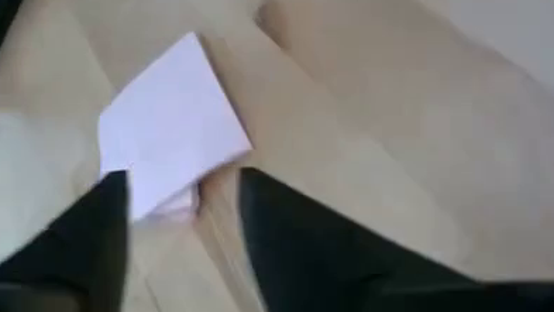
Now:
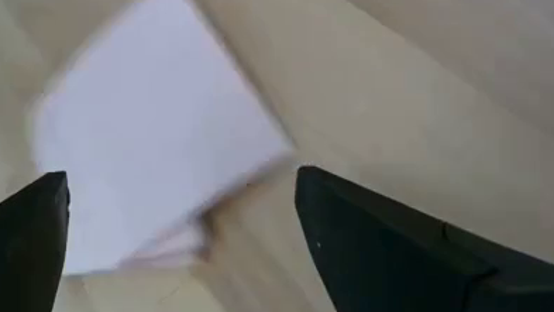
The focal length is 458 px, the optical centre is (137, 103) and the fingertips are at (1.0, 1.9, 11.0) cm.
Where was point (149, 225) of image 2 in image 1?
[163, 191]
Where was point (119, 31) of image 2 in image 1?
[157, 67]
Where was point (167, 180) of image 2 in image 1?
[177, 162]
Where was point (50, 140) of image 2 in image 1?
[108, 136]
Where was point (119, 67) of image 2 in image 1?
[155, 90]
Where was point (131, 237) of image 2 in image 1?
[152, 198]
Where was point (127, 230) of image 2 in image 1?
[151, 195]
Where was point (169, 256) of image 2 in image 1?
[176, 212]
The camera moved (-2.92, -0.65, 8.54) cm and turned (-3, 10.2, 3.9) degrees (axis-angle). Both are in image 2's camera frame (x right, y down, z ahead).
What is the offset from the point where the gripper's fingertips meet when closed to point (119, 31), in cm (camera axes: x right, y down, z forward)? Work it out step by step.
Match in image 1: (157, 67)
Lens distortion: small
Without the rotation = (157, 67) rotated by (3, -10.2, -3.9) degrees = (72, 44)
Shift in x = 72 − 119 = -47 px
Pixels from centre = 72 − 137 = -65 px
Depth = (focal length × move right − pixels from centre × move ahead) ÷ shift = (458 × (-2.92) − (-65) × 8.54) ÷ (-47) = (-1337.36 − (-555.1)) ÷ (-47) = -782.26 ÷ (-47) = 16.6 cm
Right of the camera = (x − centre x) × depth ÷ focal length = (119 − 137) × 16.6 ÷ 458 = -0.7 cm
Down from the camera = (y − centre y) × depth ÷ focal length = (31 − 103) × 16.6 ÷ 458 = -2.6 cm
Offset = (right, down, depth) − fingertips = (-0.7, -2.6, 16.6) − (1.0, 1.9, 11.0) = (-1.7, -4.5, 5.6) cm
Between the fingers? no
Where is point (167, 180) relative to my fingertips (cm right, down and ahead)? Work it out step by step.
Match in image 1: (177, 162)
Lens distortion: small
Without the rotation = (177, 162) rotated by (3, -10.2, -3.9) degrees = (98, 138)
Shift in x = 98 − 167 = -69 px
Pixels from centre = 98 − 137 = -39 px
Depth = (focal length × move right − pixels from centre × move ahead) ÷ shift = (458 × (-2.92) − (-39) × 8.54) ÷ (-69) = (-1337.36 − (-333.06)) ÷ (-69) = -1004.3 ÷ (-69) = 14.6 cm
Right of the camera = (x − centre x) × depth ÷ focal length = (167 − 137) × 14.6 ÷ 458 = 1.0 cm
Down from the camera = (y − centre y) × depth ÷ focal length = (180 − 103) × 14.6 ÷ 458 = 2.5 cm
Offset = (right, down, depth) − fingertips = (1.0, 2.5, 14.6) − (1.0, 1.9, 11.0) = (0.0, 0.6, 3.6) cm
Between the fingers? no
